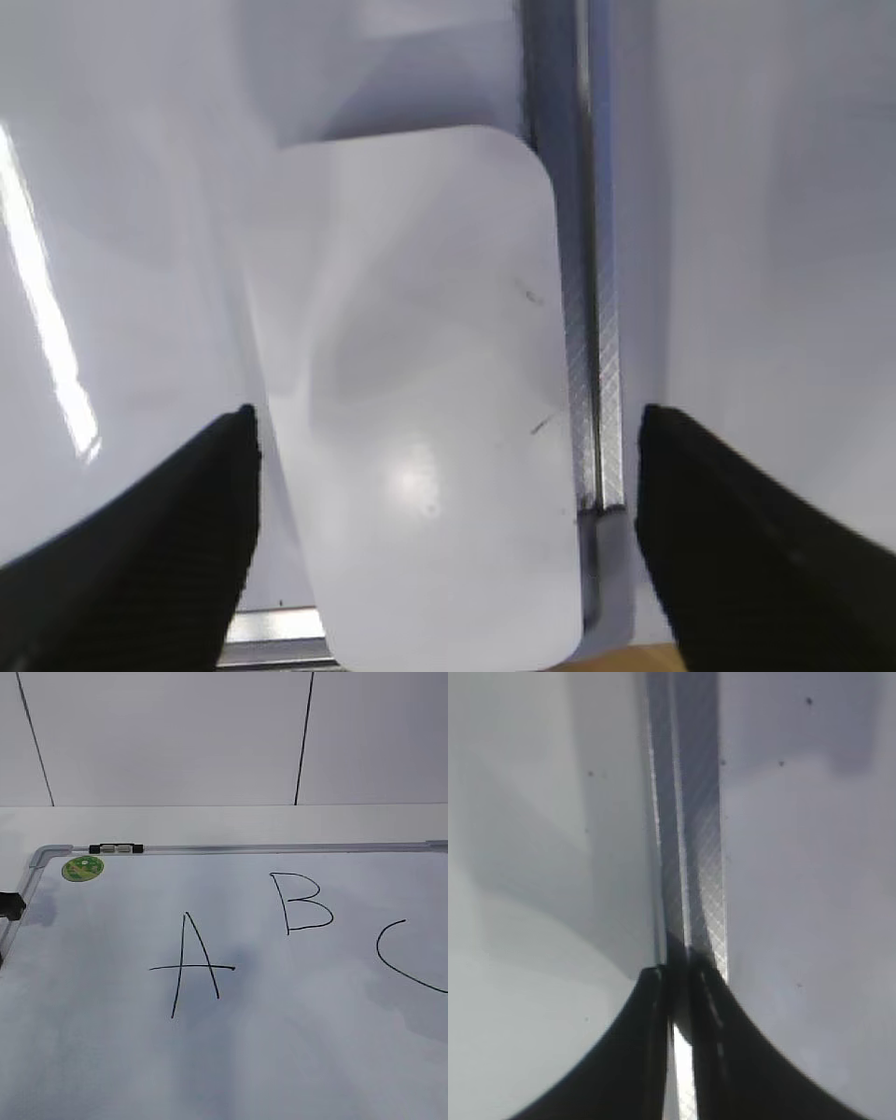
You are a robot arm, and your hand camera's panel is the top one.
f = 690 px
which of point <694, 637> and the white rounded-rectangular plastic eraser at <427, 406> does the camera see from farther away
Between point <694, 637> and the white rounded-rectangular plastic eraser at <427, 406>, the greater distance from the camera belongs to the white rounded-rectangular plastic eraser at <427, 406>.
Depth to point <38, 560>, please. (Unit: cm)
Seen from the camera, point <38, 560> lies at a depth of 7.4 cm.
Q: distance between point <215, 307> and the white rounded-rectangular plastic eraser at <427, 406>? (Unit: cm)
The 3D distance between point <215, 307> and the white rounded-rectangular plastic eraser at <427, 406> comes to 6.2 cm.
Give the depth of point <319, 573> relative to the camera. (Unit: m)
In this image, the depth of point <319, 573> is roughly 0.153 m.
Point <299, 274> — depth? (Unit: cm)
Relative to the camera, point <299, 274> sits at a depth of 13.4 cm.
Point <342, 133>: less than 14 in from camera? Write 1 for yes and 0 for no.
1
